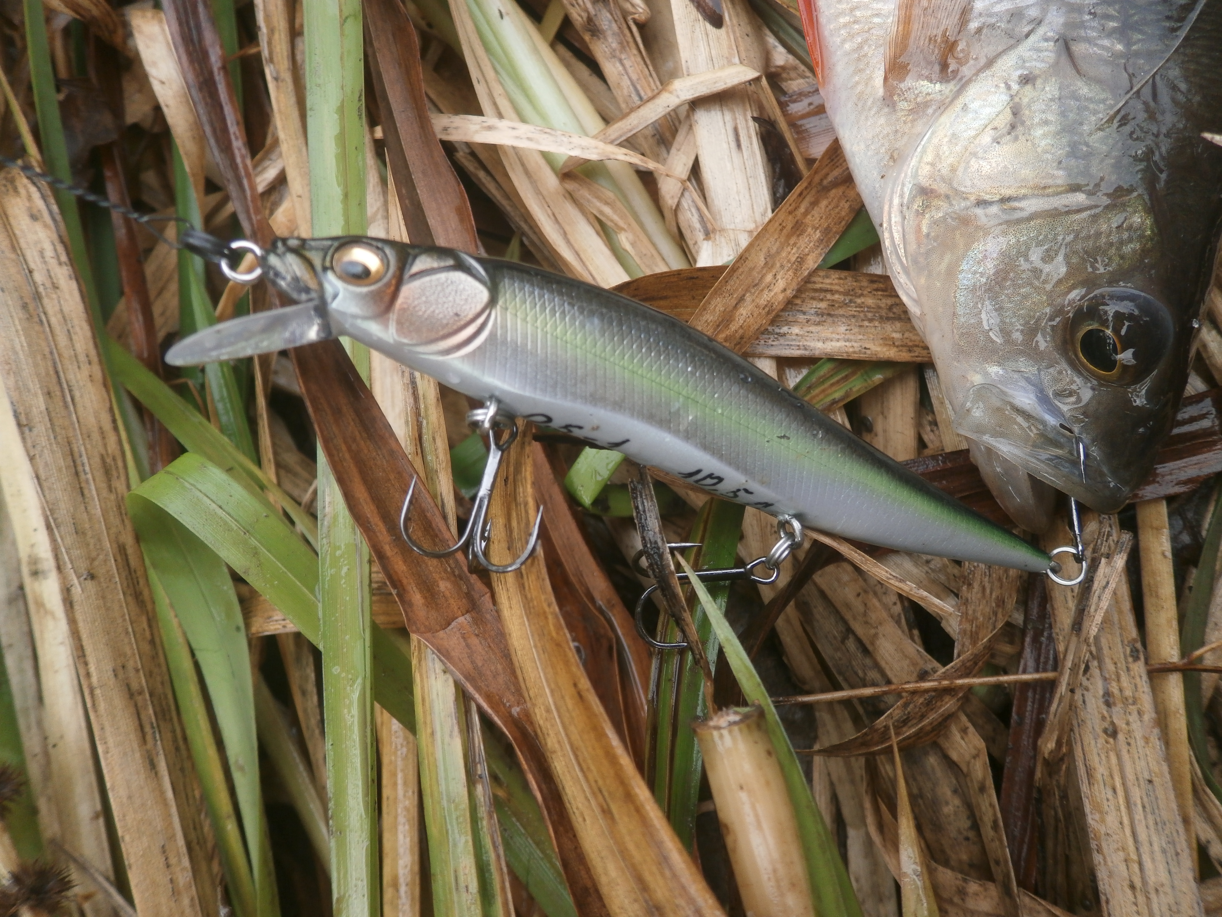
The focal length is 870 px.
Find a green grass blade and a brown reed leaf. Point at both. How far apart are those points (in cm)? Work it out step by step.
Green grass blade: at (390, 651), depth ≈ 11.5 cm
Brown reed leaf: at (805, 313), depth ≈ 13.3 cm
Gap across the image ≈ 7.5 cm
Depth gap = 13.3 - 11.5 = 1.8 cm
Distance = sqrt(gap across the image^2 + depth gap^2) = sqrt(7.5^2 + 1.8^2) = 7.7 cm
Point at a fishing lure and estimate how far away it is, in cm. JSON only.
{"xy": [606, 384], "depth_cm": 9.3}
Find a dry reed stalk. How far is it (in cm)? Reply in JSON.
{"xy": [1166, 649], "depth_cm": 12.5}
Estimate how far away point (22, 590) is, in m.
0.117
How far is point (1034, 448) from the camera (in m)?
0.108
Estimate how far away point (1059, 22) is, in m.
0.114
